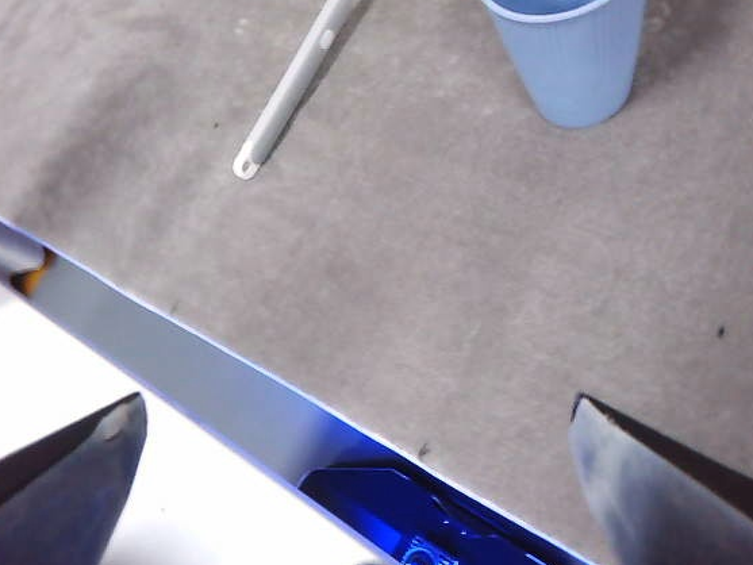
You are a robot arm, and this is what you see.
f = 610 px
In order to align with the handle near (287, 96), should the arm translate left or right? -> Horizontally, the handle near (287, 96) is offset from the gripper to the left.
How far left or right, up or down, and forward or back must the fingertips move to reach the cup near (569, 22)? No need to be exact. -> The displacement from the fingertips to the cup near (569, 22) in the end-effector frame is 94 millimeters right, 85 millimeters up and 184 millimeters forward.
What's the forward offset of the handle near (287, 96) from the fingertips along the tool axis? No need to be exact. -> The fingertips would come level with the handle near (287, 96) after a forward move of 367 millimeters.
